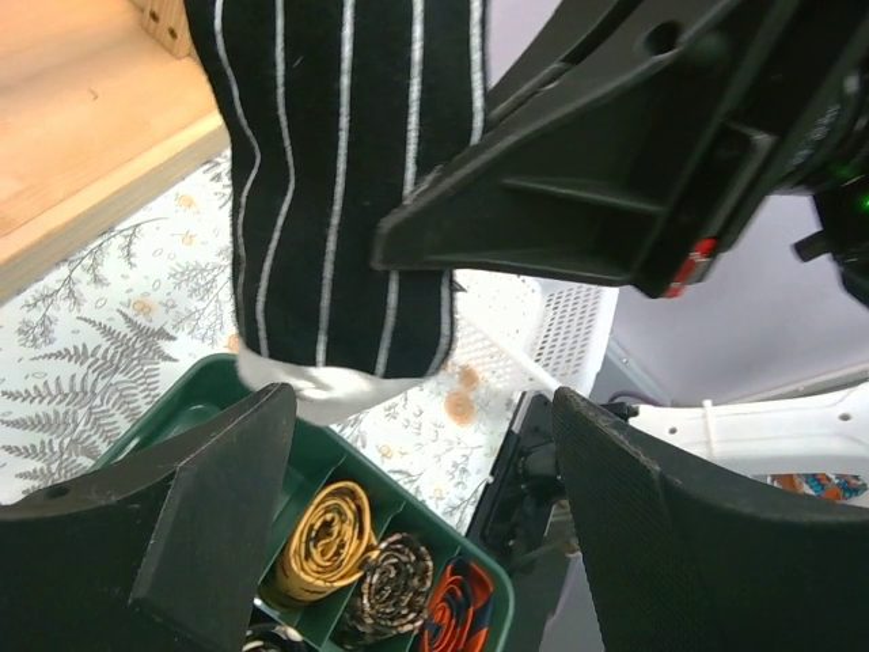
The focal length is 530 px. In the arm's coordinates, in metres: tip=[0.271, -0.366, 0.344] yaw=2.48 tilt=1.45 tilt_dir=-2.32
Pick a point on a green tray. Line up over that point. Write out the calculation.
Green tray: pixel (209, 387)
Where the gripper would land: (418, 395)
Offset right in the picture ≈ -0.009 m
Offset up in the picture ≈ 0.106 m
Picture right, in the arm's axes = (cos(yaw), sin(yaw)) = (cos(2.48), sin(2.48)) = (-0.789, 0.614)
Picture up, in the arm's axes = (-sin(yaw), cos(yaw)) = (-0.614, -0.789)
Move = offset right · picture right + offset up · picture up = -0.009 · (-0.789, 0.614) + 0.106 · (-0.614, -0.789) = (-0.058, -0.089) m
New position = tip + move = (0.271, -0.366) + (-0.058, -0.089) = (0.213, -0.455) m
Length of the move = √((-0.058)² + (-0.089)²) = 0.106 m
Lined up before moving (within 0.02 m)? 0.106 ≥ 0.02, so no
